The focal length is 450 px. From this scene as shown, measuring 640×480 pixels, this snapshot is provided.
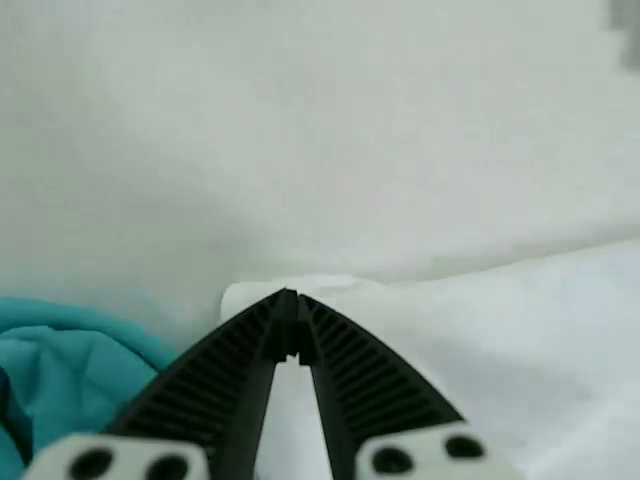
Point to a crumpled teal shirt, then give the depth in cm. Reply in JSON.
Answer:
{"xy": [61, 366], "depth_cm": 12.9}

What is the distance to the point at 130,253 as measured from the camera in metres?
0.153

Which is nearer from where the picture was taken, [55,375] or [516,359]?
[55,375]

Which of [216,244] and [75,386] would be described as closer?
[75,386]

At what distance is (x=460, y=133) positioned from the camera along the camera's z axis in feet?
0.455

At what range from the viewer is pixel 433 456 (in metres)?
0.072

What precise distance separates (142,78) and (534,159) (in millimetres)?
123

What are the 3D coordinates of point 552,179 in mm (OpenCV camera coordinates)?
(72, -19, 140)

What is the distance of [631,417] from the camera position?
0.157 meters

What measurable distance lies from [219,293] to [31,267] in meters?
0.065

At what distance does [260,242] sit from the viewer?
14.9cm

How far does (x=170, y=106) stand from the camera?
0.462 ft

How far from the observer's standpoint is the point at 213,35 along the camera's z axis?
0.136 meters

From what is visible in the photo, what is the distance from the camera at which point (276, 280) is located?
5.97 inches

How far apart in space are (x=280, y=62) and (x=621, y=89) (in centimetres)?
10.1

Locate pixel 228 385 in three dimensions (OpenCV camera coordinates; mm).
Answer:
(-19, 30, 93)

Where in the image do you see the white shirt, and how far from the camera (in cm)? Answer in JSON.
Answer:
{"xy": [501, 341], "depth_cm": 15.1}

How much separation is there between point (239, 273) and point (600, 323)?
0.394 ft

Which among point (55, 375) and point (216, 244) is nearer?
point (55, 375)
